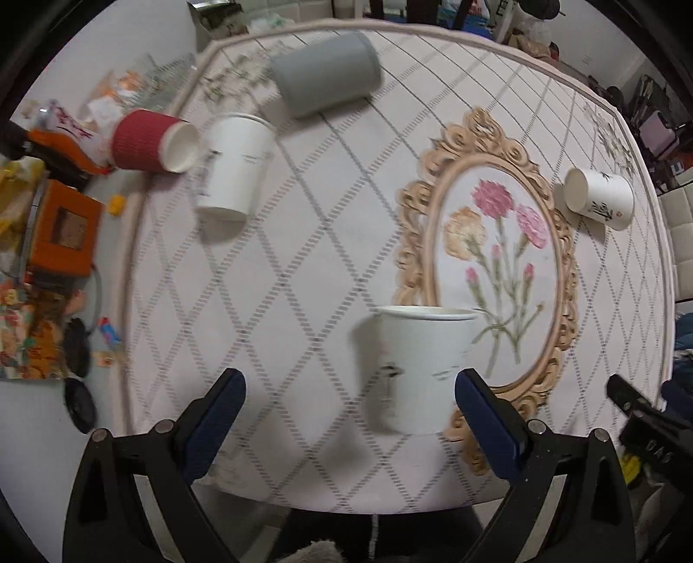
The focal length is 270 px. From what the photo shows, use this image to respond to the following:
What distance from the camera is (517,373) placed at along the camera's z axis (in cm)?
22.5

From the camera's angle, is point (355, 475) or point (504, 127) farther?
point (504, 127)

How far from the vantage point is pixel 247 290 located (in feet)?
0.80

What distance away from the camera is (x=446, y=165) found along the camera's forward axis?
0.25m

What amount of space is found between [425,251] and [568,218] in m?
0.20

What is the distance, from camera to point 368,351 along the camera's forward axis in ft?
0.76

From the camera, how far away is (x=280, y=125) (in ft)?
0.86

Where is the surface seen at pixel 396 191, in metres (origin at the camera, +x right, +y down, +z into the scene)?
(0.047, -0.102, 0.249)

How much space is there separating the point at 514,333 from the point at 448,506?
0.20m

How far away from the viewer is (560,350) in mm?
225

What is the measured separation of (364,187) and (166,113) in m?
0.36

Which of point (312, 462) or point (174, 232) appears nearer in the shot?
point (312, 462)

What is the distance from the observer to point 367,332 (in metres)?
0.23

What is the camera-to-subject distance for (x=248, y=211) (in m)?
0.24

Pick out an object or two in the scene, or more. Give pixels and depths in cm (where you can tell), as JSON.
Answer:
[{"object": "table", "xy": [328, 269], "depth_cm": 24.2}, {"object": "white paper cup", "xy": [422, 368]}, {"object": "grey cup", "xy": [327, 73], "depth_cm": 19.7}]

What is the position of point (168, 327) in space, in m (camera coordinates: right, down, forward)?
(-0.196, 0.036, 0.241)

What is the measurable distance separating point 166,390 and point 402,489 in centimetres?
27.5
